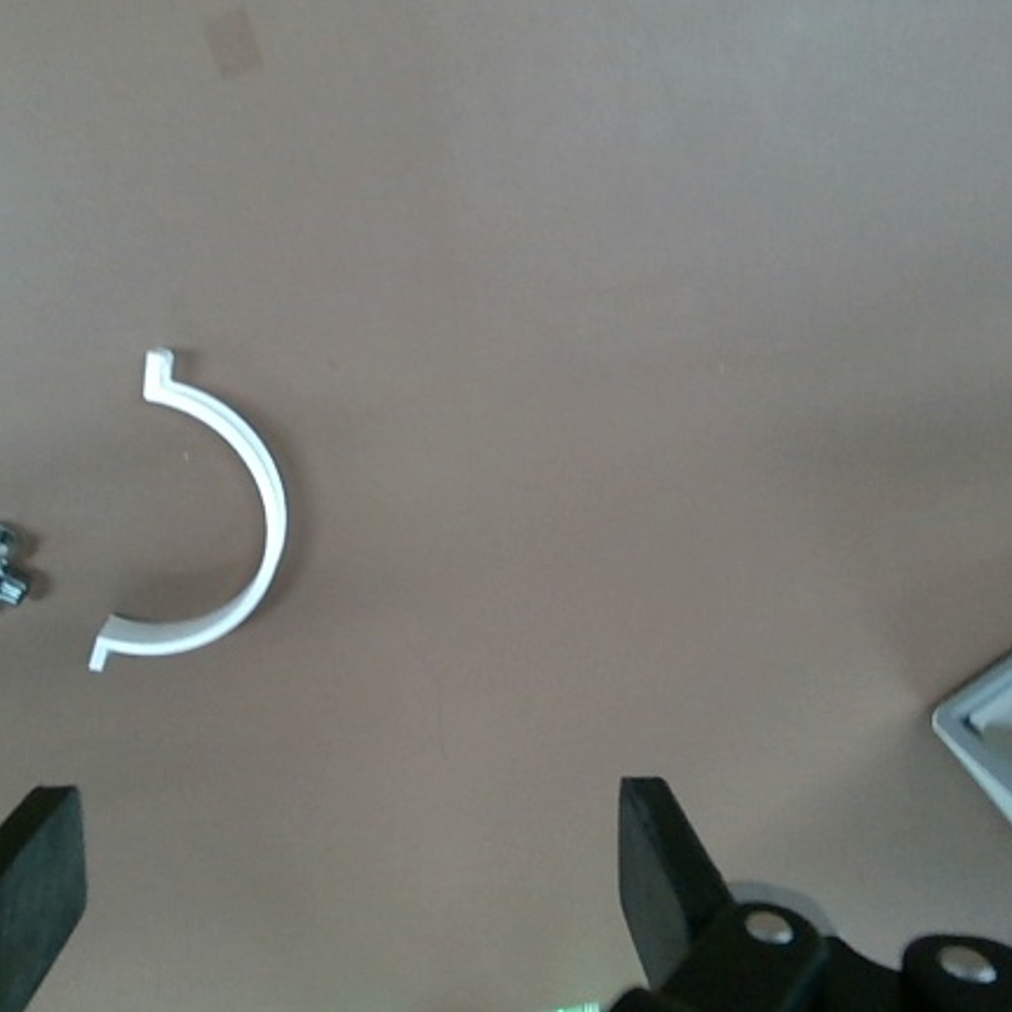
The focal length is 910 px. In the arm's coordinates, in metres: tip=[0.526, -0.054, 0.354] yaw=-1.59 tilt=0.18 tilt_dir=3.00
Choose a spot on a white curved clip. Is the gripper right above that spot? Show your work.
White curved clip: at (132, 637)
Going straight down, the gripper lands at: (408, 400)
Error right in the picture ≈ -0.166 m
Error up in the picture ≈ -0.139 m
Picture right, in the arm's axes = (cos(yaw), sin(yaw)) = (cos(-1.59), sin(-1.59)) = (-0.019, -1.000)
Picture up, in the arm's axes = (-sin(yaw), cos(yaw)) = (1.000, -0.019)
Move = error right · picture right + error up · picture up = -0.166 · (-0.019, -1.000) + (-0.139) · (1.000, -0.019) = (-0.136, 0.169) m
New position = tip + move = (0.526, -0.054) + (-0.136, 0.169) = (0.390, 0.115) m
Length of the move = √((-0.136)² + 0.169²) = 0.217 m
Lined up (within 0.02 m)? 0.217 ≥ 0.02, so no
